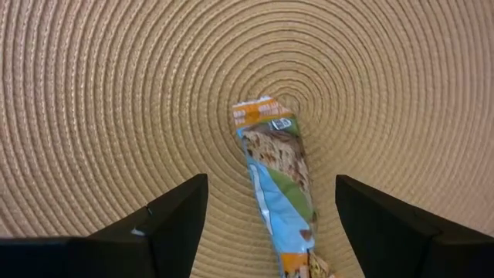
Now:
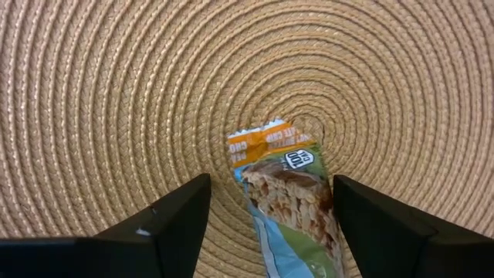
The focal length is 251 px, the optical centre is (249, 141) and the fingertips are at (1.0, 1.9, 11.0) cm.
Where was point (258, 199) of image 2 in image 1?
[252, 150]
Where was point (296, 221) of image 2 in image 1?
[279, 165]
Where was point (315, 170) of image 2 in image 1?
[292, 131]
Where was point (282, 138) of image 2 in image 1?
[269, 109]
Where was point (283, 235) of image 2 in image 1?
[270, 176]
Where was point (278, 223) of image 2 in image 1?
[266, 167]
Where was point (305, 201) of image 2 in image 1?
[285, 152]
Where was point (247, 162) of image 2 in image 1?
[245, 125]
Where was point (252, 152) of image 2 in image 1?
[248, 118]
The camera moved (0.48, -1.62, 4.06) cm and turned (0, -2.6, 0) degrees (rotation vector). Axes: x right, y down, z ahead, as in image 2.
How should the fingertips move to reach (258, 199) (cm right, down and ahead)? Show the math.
Same point in image 1: (252, 150)
Lens distortion: small
Without the rotation = (252, 150) rotated by (0, 2.6, 0) degrees = (263, 150)
Shift in y = 150 - 199 = -49 px
Pixels from centre = 150 - 141 = 9 px
Depth = (focal length * move down - pixels from centre * move ahead) / shift = (251 * (-1.62) - 9 * 4.06) / (-49) = (-406.62 - 36.54) / (-49) = -443.16 / (-49) = 9.0 cm
Right of the camera = (x - centre x) * depth / focal length = (258 - 249) * 9.0 / 251 = 0.3 cm
Down from the camera = (y - centre y) * depth / focal length = (199 - 141) * 9.0 / 251 = 2.1 cm
Offset = (right, down, depth) - fingertips = (0.3, 2.1, 9.0) - (1.0, 1.9, 11.0) = (-0.7, 0.2, -2.0) cm
Would closing now pinch that exact spot? yes
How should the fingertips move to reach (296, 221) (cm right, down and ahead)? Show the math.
Same point in image 1: (279, 165)
Lens distortion: small
Without the rotation = (279, 165) rotated by (0, 2.6, 0) degrees = (291, 165)
Shift in y = 165 - 221 = -56 px
Pixels from centre = 165 - 141 = 24 px
Depth = (focal length * move down - pixels from centre * move ahead) / shift = (251 * (-1.62) - 24 * 4.06) / (-56) = (-406.62 - 97.44) / (-56) = -504.06 / (-56) = 9.0 cm
Right of the camera = (x - centre x) * depth / focal length = (296 - 249) * 9.0 / 251 = 1.7 cm
Down from the camera = (y - centre y) * depth / focal length = (221 - 141) * 9.0 / 251 = 2.9 cm
Offset = (right, down, depth) - fingertips = (1.7, 2.9, 9.0) - (1.0, 1.9, 11.0) = (0.7, 1.0, -2.0) cm
Would closing now pinch that exact spot? yes
